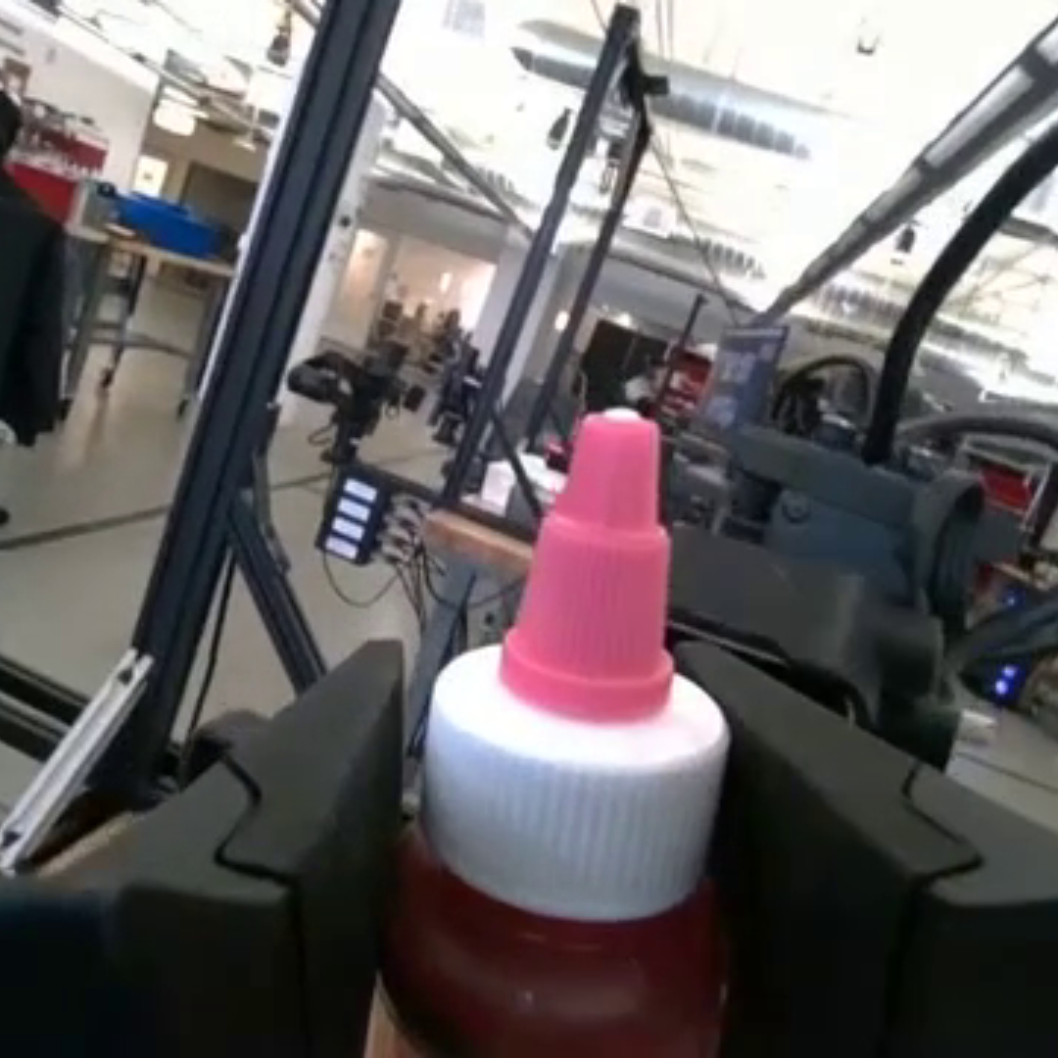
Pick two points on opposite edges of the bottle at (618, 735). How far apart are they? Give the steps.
Actual span ≈ 2.6 cm
Edges: (428, 733), (728, 737)
Apparent span = √((728 − 428)² + (737 − 733)²) = 300 px
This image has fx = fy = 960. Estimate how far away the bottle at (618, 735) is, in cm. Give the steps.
Depth = focal length × actual span ÷ apparent span = 960 × 2.6 ÷ 300 = 8.3 cm
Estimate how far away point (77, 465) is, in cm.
423.3
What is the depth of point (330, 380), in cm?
196.6
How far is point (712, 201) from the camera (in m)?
4.757
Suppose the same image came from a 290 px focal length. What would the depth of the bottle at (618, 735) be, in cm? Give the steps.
Depth = focal length × actual span ÷ apparent span = 290 × 2.6 ÷ 300 = 2.5 cm
